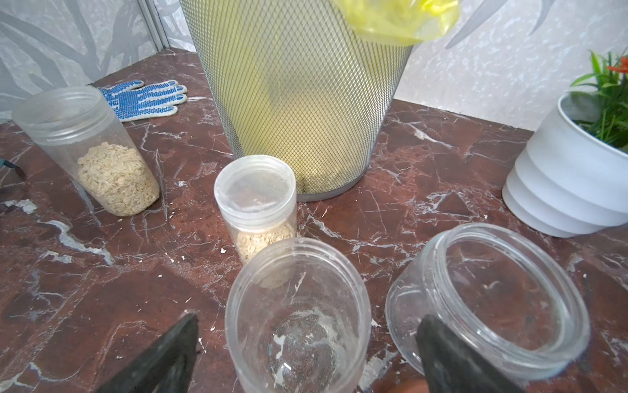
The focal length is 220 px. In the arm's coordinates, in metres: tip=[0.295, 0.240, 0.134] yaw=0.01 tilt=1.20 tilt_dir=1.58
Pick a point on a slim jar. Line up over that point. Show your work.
Slim jar: at (256, 184)
Spot straight below the gripper: (307, 366)
Error right in the picture ≈ -0.036 m
Error up in the picture ≈ 0.081 m
Picture right, in the arm's axes = (cos(yaw), sin(yaw)) = (cos(0.01), sin(0.01)) = (1.000, 0.010)
Picture up, in the arm's axes = (-sin(yaw), cos(yaw)) = (-0.010, 1.000)
Move = error right · picture right + error up · picture up = -0.036 · (1.000, 0.010) + 0.081 · (-0.010, 1.000) = (-0.037, 0.081) m
Goal = tip + move = (0.295, 0.240) + (-0.037, 0.081) = (0.258, 0.321) m
Length of the move = √((-0.037)² + 0.081²) = 0.089 m
Lined up before the move (within 0.02 m)? 0.089 ≥ 0.02, so no
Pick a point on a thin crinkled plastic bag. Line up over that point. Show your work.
Thin crinkled plastic bag: at (391, 22)
Spot straight below the gripper: (307, 366)
Error right in the picture ≈ 0.050 m
Error up in the picture ≈ 0.140 m
Picture right, in the arm's axes = (cos(yaw), sin(yaw)) = (cos(0.01), sin(0.01)) = (1.000, 0.010)
Picture up, in the arm's axes = (-sin(yaw), cos(yaw)) = (-0.010, 1.000)
Move = error right · picture right + error up · picture up = 0.050 · (1.000, 0.010) + 0.140 · (-0.010, 1.000) = (0.049, 0.141) m
Goal = tip + move = (0.295, 0.240) + (0.049, 0.141) = (0.344, 0.381) m
Length of the move = √(0.049² + 0.141²) = 0.149 m
Lined up before the move (within 0.02 m)? 0.149 ≥ 0.02, so no
